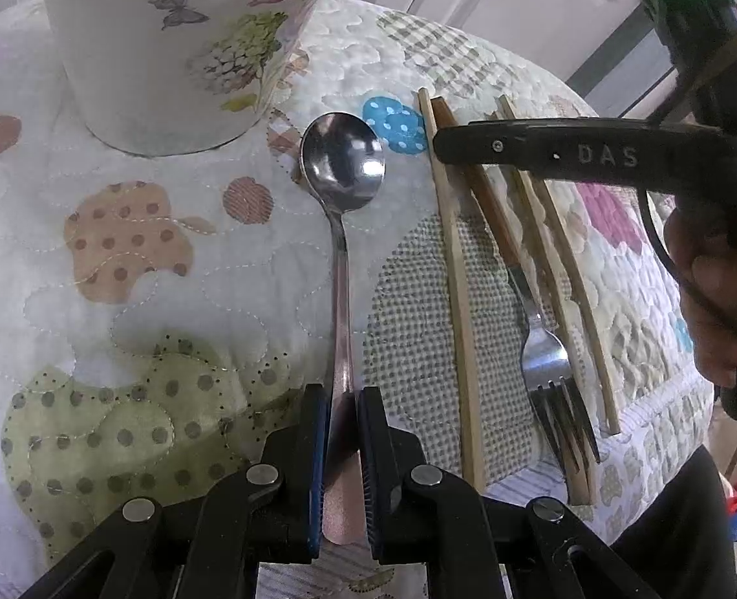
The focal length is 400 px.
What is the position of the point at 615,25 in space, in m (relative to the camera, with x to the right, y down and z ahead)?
(0.521, -0.558, 0.554)

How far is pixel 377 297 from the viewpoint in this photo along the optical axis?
148mm

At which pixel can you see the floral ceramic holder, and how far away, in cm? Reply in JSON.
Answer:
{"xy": [196, 13], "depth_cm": 8.0}

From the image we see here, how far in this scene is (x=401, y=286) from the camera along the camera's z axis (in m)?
0.154

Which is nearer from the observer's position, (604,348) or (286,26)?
(286,26)

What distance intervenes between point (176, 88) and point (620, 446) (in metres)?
0.257

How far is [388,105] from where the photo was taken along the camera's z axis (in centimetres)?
20.1

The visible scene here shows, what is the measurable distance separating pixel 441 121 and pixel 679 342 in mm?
255

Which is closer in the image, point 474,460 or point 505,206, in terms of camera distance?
point 474,460

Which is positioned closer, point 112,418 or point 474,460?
point 112,418

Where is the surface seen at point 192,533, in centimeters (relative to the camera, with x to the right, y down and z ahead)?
(-3.3, 4.5, 6.2)

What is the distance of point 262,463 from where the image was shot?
0.084 metres

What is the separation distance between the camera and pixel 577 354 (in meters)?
0.183

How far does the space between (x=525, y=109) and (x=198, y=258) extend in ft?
0.898

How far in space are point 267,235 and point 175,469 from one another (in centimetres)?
8.6

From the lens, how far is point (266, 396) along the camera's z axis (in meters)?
0.117

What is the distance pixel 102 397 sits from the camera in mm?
96

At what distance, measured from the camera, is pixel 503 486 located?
13.7cm
